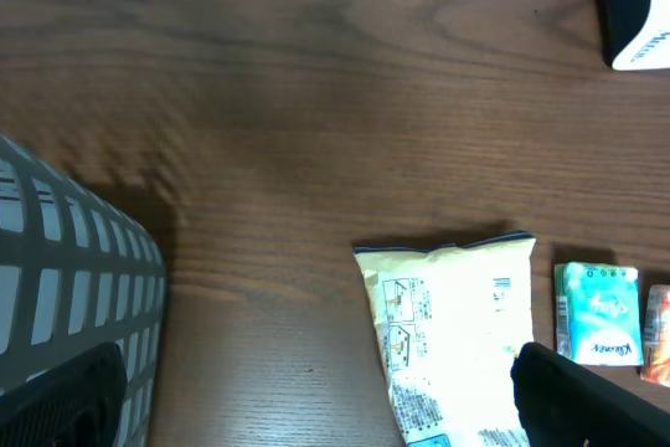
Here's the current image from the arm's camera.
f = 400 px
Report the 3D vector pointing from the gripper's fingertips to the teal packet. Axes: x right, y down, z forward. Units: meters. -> [0.207, 0.041, 0.196]
